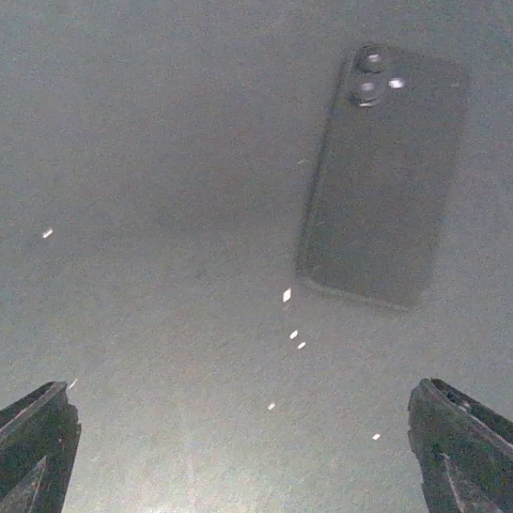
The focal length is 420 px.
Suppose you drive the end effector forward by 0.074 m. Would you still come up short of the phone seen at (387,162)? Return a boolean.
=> true
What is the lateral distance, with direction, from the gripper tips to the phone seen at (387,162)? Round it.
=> right by 8 cm
